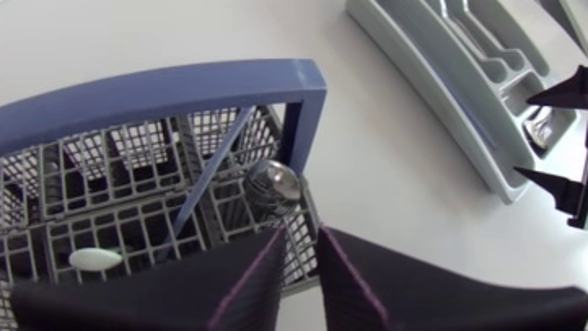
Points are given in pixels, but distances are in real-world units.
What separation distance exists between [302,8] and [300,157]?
0.336 meters

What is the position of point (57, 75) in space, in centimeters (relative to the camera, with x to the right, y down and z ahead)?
(-26.6, -9.6, 34.5)

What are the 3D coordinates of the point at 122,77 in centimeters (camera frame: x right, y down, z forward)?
(-5.9, -2.9, 11.5)

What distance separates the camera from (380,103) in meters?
0.417

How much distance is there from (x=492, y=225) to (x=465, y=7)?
1.160 ft

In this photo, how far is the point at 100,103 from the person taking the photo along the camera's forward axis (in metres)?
0.108

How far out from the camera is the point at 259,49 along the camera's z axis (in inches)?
16.38

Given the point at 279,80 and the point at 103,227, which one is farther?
the point at 103,227

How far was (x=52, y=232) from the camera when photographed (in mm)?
174

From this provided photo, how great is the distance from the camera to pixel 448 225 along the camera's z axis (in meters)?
0.366

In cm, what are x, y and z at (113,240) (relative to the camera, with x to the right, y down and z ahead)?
(-9.9, 4.2, 18.3)

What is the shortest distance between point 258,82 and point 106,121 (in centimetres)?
5.6

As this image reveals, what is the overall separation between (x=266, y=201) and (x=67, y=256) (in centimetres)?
11.9

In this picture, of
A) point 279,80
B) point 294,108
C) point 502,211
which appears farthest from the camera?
point 502,211

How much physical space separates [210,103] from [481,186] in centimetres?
37.4

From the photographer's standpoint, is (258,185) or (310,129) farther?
(258,185)

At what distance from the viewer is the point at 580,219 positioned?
0.841 feet

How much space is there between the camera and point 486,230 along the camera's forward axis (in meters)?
0.373

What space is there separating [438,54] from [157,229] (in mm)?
416

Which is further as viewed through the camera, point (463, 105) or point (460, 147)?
point (463, 105)

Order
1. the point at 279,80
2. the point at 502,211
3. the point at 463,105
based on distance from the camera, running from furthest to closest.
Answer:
the point at 463,105, the point at 502,211, the point at 279,80

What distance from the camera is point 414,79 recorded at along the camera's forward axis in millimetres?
425

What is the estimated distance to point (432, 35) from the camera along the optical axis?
0.447 meters
